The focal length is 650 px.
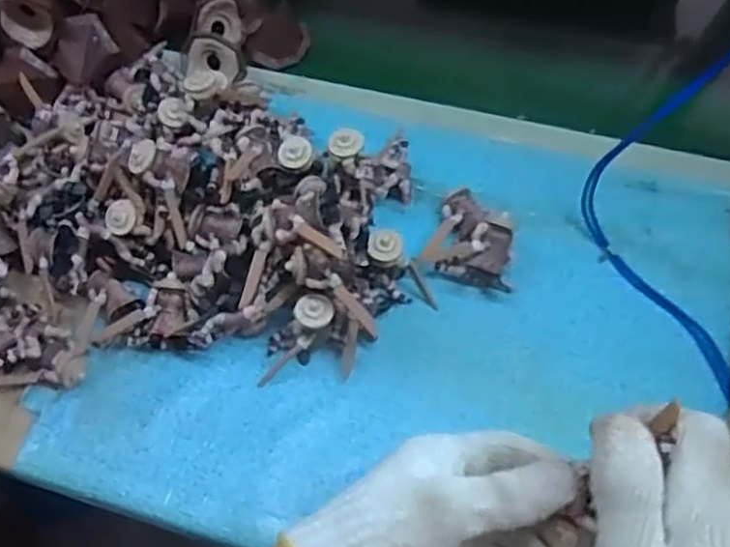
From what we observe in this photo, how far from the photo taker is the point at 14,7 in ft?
1.768

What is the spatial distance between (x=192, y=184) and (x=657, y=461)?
1.231 ft

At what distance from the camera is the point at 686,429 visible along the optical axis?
33.1 centimetres

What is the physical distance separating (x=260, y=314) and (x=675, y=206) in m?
0.379

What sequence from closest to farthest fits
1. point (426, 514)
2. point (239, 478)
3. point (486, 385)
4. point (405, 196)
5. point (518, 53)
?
point (426, 514) < point (239, 478) < point (486, 385) < point (405, 196) < point (518, 53)

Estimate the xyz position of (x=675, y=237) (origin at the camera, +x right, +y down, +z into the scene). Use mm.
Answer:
(251, -28, 612)

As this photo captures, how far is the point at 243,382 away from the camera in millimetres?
493

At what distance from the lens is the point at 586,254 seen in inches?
23.09

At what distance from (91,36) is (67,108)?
6.9 cm

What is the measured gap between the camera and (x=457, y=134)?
25.28 inches

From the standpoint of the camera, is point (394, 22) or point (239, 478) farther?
point (394, 22)

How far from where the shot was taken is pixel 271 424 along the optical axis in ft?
1.577

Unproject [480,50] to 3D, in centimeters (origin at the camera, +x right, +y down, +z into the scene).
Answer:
(12.0, -24.7, 78.7)

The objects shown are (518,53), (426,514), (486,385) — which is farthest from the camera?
(518,53)

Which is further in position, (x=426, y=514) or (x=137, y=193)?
(x=137, y=193)

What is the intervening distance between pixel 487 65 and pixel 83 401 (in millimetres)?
552

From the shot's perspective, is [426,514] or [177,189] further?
[177,189]

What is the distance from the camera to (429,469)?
0.358m

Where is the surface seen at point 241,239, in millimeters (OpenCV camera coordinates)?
(-98, -27, 501)

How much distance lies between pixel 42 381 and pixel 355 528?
10.94 inches

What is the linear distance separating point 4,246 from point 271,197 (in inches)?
8.78

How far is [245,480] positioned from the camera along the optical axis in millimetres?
457

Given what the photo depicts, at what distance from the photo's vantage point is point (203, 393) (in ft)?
1.582
